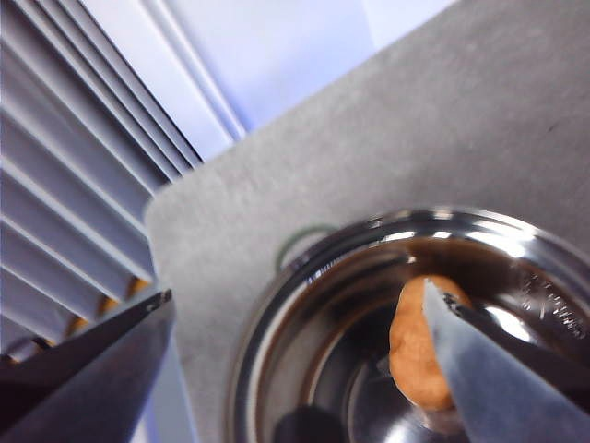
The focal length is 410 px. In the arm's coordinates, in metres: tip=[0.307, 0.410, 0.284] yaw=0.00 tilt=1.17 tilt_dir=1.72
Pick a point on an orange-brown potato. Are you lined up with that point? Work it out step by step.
Orange-brown potato: pixel (415, 369)
Where the gripper would land if lowered straight down: below the picture
Error right in the picture ~ 0.025 m
Error up in the picture ~ 0.045 m
Picture right, in the arm's axes = (cos(yaw), sin(yaw)) = (cos(0.00), sin(0.00)) = (1.000, 0.000)
Picture up, in the arm's axes = (-sin(yaw), cos(yaw)) = (0.000, 1.000)
Move = error right * picture right + error up * picture up = 0.025 * (1.000, 0.000) + 0.045 * (0.000, 1.000) = (0.025, 0.045) m
Target = tip + move = (0.307, 0.410) + (0.025, 0.045) = (0.332, 0.455) m
Distance to move = sqrt(0.025**2 + 0.045**2) = 0.051 m
Lined up (within 0.02 m)? 0.051 >= 0.02, so no
